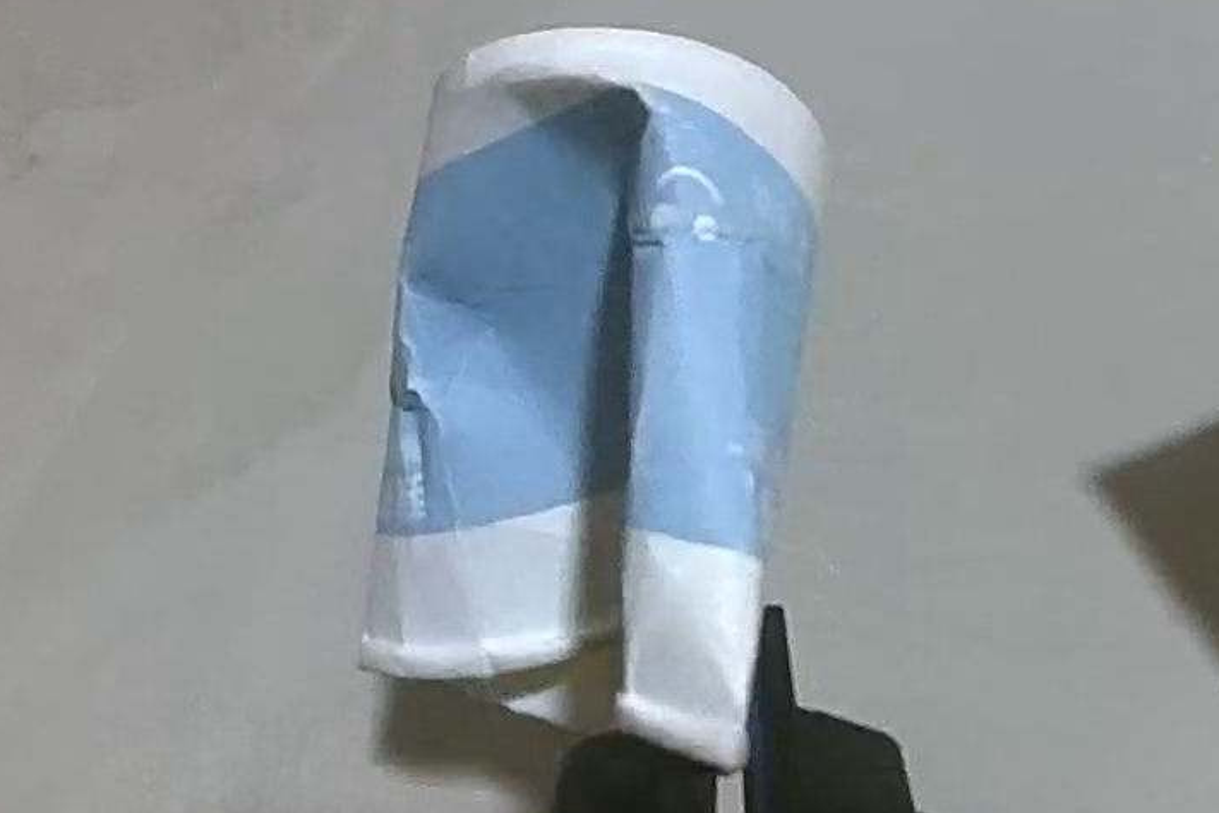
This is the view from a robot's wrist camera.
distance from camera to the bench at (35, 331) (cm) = 27.9
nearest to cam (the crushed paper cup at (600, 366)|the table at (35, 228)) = crushed paper cup
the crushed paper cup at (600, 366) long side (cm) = 6.9
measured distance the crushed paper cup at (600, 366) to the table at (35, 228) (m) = 0.310
